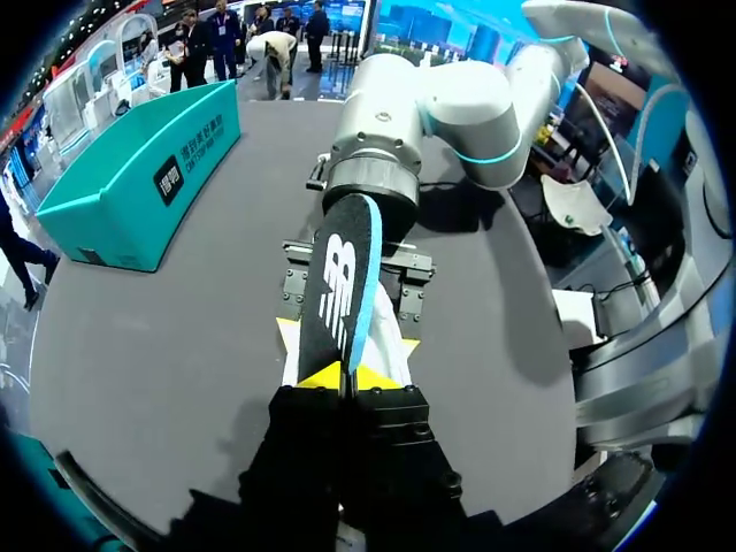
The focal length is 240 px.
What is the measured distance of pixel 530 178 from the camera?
225.3 cm

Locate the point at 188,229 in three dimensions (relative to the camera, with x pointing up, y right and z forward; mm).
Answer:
(66, -249, 284)

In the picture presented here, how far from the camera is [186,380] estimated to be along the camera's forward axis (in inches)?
7.43

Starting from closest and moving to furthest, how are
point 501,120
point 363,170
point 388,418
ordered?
point 388,418 < point 363,170 < point 501,120

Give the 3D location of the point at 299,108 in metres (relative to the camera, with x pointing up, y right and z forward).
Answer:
(0.458, -0.167, 0.541)

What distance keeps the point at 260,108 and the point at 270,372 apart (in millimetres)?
678

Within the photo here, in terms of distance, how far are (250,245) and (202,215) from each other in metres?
0.108

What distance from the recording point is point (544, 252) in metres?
1.555

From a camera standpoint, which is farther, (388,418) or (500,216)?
(500,216)

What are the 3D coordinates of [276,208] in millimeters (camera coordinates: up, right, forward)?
(95, -119, 325)

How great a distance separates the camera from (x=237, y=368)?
0.208 metres

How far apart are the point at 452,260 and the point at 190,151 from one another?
42.2 cm

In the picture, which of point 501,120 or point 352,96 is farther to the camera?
point 352,96

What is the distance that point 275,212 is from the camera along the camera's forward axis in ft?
1.055

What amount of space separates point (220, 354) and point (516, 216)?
0.542 meters

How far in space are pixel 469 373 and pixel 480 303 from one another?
0.096 metres

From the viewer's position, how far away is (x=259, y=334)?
23.2 cm

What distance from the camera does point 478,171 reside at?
0.262 m

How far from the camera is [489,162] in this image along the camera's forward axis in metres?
0.236

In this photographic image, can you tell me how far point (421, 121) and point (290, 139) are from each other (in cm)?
31.7

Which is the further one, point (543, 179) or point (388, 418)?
point (543, 179)

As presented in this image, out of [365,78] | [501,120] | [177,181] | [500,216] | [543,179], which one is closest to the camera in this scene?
[501,120]

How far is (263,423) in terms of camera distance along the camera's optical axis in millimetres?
185
